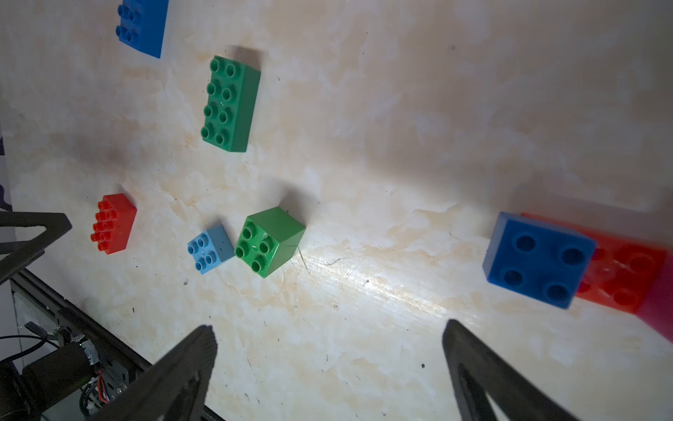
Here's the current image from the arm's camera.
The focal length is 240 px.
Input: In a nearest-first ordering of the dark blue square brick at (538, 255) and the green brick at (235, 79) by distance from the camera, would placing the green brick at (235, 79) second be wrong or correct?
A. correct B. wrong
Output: A. correct
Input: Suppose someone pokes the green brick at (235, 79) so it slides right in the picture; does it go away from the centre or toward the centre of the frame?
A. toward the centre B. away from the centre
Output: A. toward the centre
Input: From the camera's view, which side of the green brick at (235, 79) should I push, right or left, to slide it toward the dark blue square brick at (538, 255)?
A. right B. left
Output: B. left
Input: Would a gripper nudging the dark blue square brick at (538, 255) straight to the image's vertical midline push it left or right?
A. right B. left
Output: B. left
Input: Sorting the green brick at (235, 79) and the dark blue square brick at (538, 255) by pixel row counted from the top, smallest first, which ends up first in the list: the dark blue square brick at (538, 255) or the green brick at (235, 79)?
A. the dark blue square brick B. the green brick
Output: B. the green brick
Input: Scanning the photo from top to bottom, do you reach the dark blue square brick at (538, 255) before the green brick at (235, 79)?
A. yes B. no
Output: B. no
